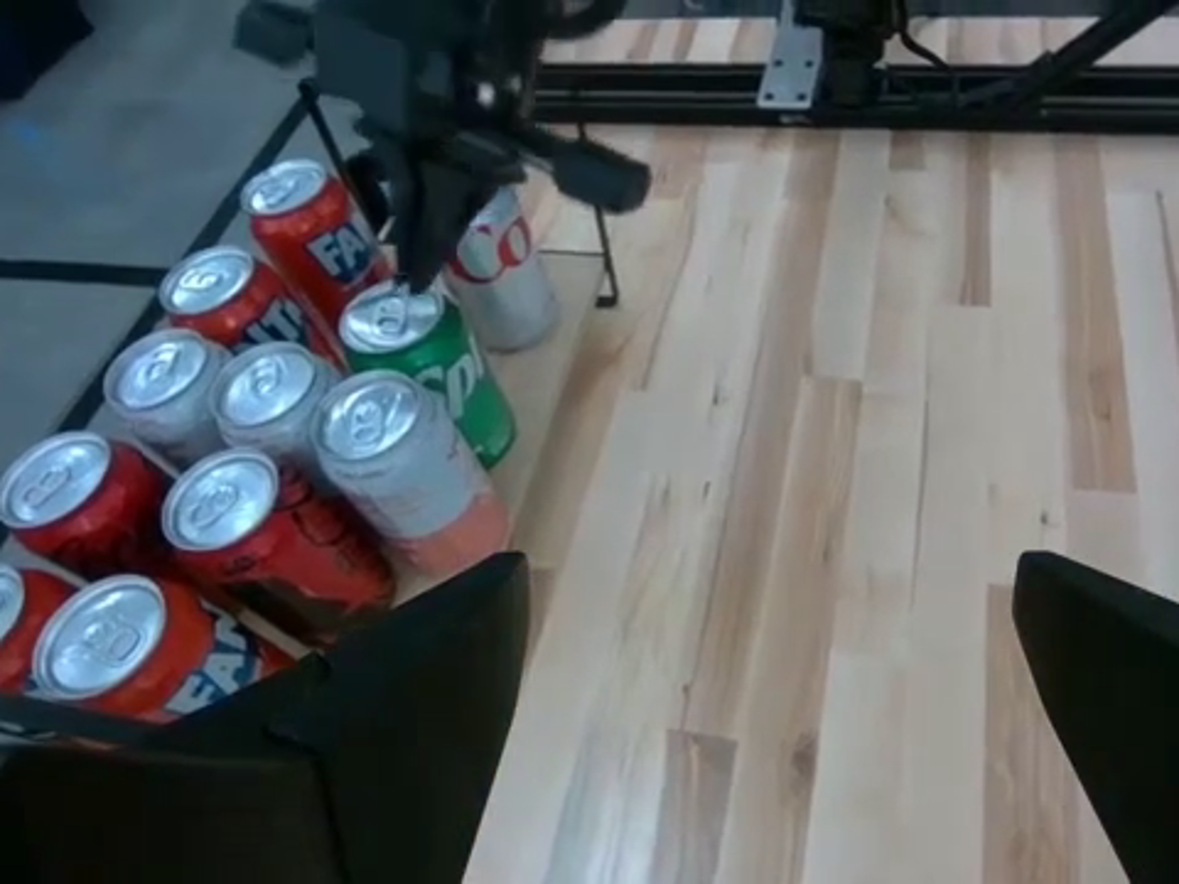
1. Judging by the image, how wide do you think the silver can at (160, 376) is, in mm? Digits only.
61
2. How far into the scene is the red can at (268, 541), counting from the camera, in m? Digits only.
0.359
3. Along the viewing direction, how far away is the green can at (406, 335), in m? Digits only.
0.409
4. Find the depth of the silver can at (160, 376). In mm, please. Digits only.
409
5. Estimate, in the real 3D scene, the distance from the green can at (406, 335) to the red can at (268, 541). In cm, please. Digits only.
12.1
